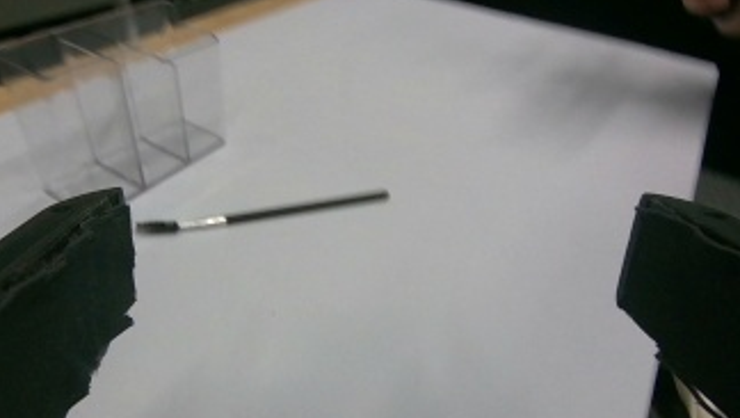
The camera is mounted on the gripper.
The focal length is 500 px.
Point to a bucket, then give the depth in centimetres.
not in view

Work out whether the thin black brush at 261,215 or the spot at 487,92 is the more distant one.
the spot at 487,92

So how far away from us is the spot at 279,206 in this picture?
33.4 cm

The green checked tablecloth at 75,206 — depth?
no green checked tablecloth in this image

